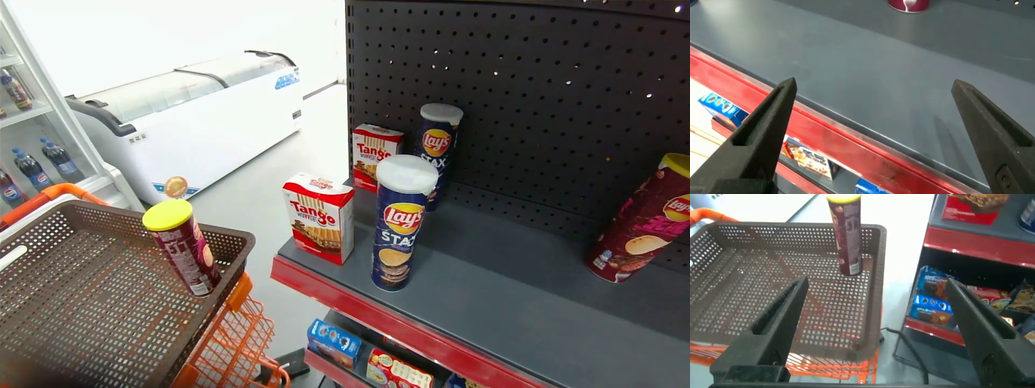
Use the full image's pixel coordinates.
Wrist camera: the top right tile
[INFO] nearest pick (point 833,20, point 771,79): point 771,79
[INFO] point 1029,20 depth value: 332 mm
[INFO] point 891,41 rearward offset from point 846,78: 51 mm
